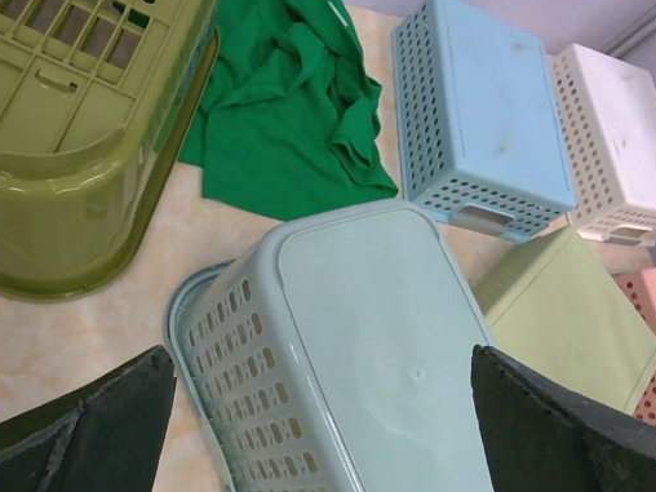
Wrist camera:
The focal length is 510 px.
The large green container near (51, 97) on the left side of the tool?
Yes
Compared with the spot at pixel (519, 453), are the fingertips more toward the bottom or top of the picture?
The fingertips are nearer the top of the picture than the spot at pixel (519, 453).
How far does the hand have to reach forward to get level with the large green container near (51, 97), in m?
0.188 meters more.
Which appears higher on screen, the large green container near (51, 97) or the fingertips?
In the picture, the large green container near (51, 97) appears higher than the fingertips.
